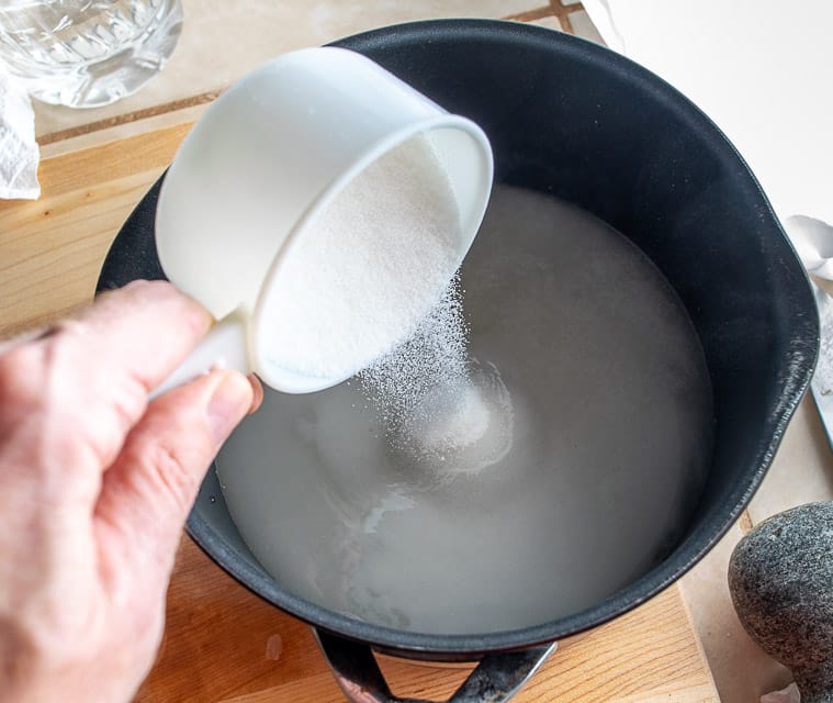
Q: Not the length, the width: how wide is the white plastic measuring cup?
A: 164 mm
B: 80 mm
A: B
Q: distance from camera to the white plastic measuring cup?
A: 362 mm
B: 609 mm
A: A
